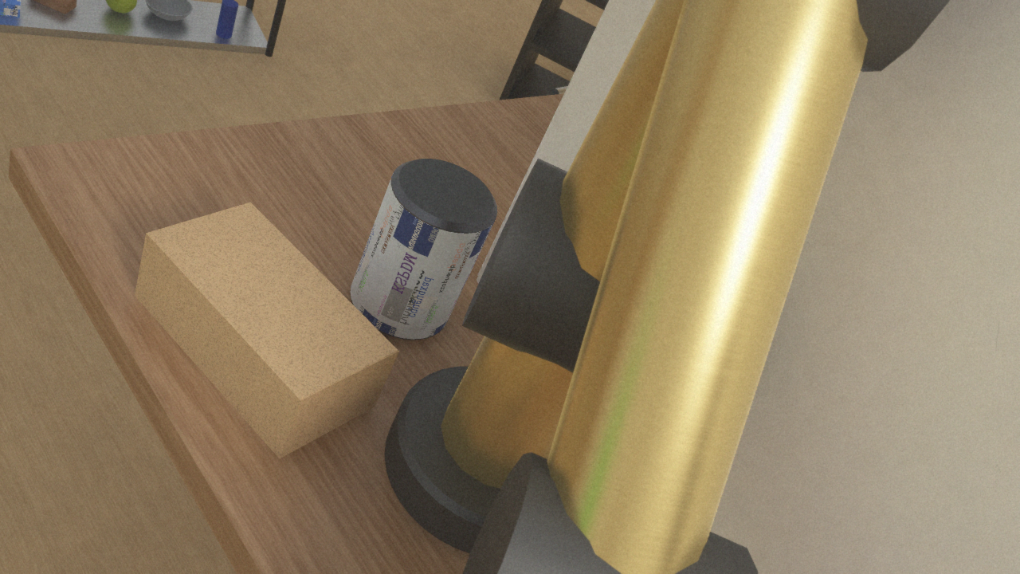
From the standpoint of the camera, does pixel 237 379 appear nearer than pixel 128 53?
Yes

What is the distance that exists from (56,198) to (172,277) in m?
0.138

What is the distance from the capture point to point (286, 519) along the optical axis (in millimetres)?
546

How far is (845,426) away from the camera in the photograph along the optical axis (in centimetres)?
47.1

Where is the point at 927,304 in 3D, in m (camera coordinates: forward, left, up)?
(0.432, -0.185, -0.008)

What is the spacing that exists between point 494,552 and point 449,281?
277 mm

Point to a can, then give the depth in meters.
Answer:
(422, 248), 0.627 meters

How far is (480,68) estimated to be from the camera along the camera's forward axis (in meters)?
2.468

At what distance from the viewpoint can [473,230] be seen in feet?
2.054

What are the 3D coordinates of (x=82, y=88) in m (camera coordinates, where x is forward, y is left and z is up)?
(1.822, 0.800, 0.371)

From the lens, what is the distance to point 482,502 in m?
0.561

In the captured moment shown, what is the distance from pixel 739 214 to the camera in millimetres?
365

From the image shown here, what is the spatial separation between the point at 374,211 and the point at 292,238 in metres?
0.083

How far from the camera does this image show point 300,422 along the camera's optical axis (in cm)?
56.0

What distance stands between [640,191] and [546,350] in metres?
0.131

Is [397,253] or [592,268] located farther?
[397,253]

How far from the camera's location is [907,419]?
442 mm
